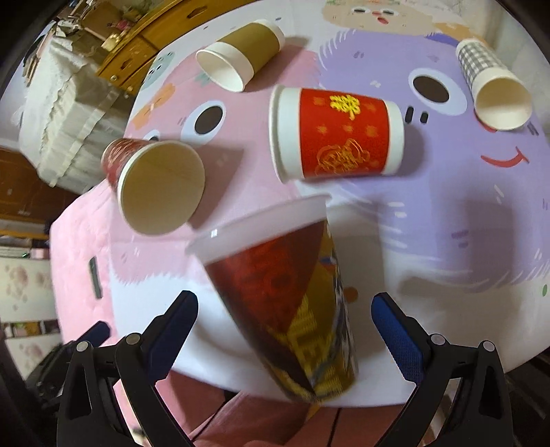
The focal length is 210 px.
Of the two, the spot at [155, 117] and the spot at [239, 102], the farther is the spot at [155, 117].
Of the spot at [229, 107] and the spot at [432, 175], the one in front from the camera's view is the spot at [432, 175].
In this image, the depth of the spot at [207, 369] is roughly 0.219 m.
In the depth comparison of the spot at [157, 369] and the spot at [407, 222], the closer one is the spot at [157, 369].
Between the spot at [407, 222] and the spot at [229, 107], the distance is 0.252 m.
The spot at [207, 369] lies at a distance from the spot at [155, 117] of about 0.417 m.
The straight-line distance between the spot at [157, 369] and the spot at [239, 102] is 0.285 m.
